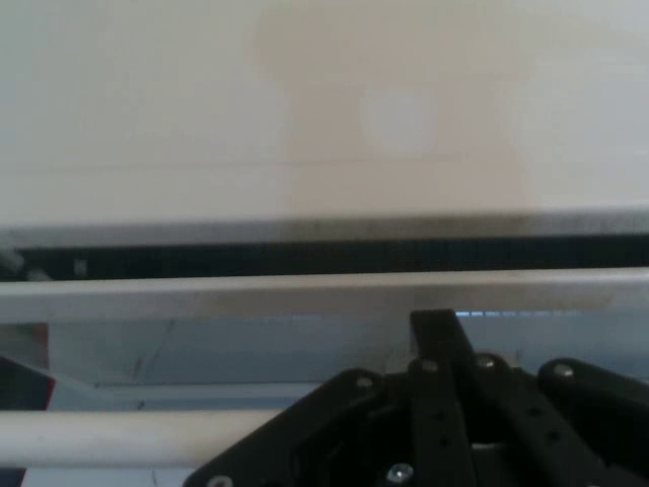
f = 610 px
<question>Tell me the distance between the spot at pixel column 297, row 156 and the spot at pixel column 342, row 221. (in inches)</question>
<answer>1.2 in.</answer>
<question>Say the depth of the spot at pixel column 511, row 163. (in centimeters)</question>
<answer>20.1 cm.</answer>
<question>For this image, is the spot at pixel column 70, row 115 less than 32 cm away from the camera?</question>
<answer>Yes.</answer>
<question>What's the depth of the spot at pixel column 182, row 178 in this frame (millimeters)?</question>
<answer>209 mm.</answer>
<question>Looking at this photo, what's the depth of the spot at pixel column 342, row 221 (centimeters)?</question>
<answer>19.8 cm.</answer>
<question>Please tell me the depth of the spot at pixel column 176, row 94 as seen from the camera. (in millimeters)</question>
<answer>228 mm.</answer>
